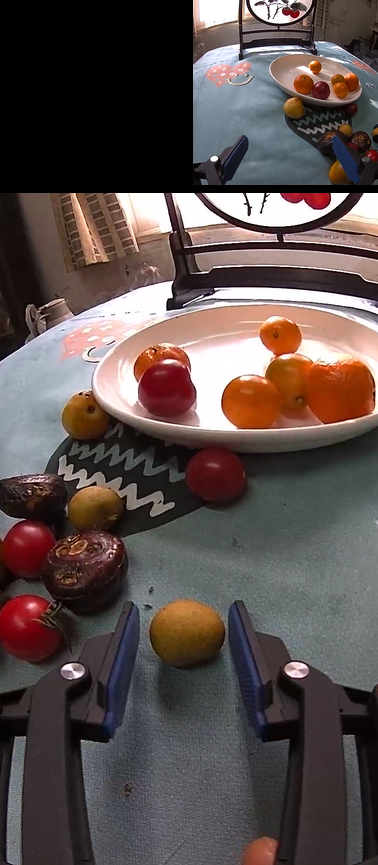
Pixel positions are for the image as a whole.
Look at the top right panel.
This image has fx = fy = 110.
Question: How wide do my fingers need to spread to hold the yellow pear at column 293, row 108 (centimetres)? Leave out the unit.
Answer: 3.5

Question: What's farther from the viewpoint: the yellow pear at column 293, row 108 or the round painted screen at column 277, row 25?
Answer: round painted screen

Question: Which object, the blue printed cloth at column 217, row 108 or the orange-yellow fruit at column 337, row 173, has more distance to the camera?
Answer: blue printed cloth

